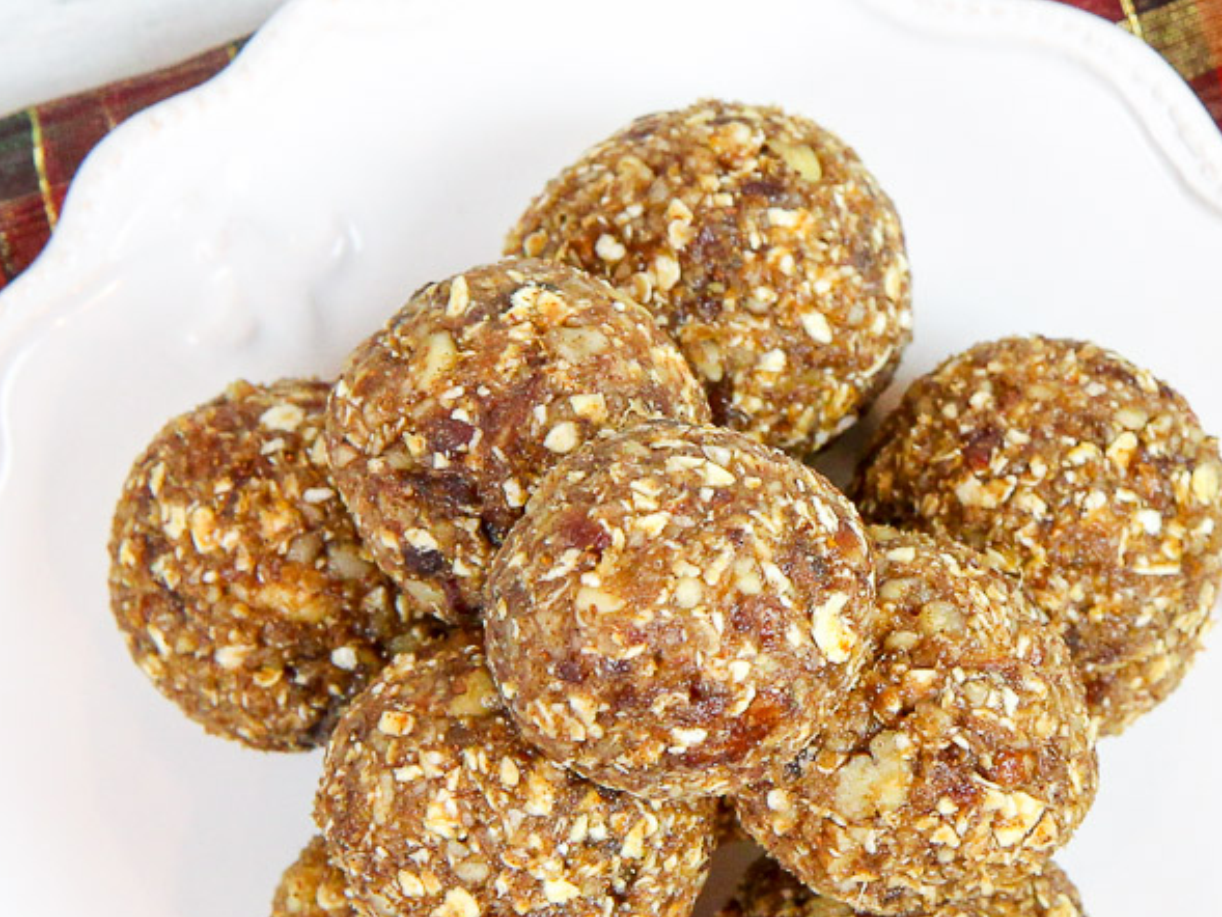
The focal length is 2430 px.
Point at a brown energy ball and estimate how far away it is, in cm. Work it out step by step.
Position in the image: (743, 260)
Edge pixels: (598, 148), (893, 368)
Apparent size = sqrt((893 - 598)^2 + (368 - 148)^2) = 368 px
Physical size ≈ 3.6 cm
Depth = focal length * physical size / apparent size = 2430 * 3.6 / 368 = 23.8 cm
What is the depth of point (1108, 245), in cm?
28.0
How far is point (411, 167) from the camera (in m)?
0.277
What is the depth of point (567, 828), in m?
0.223
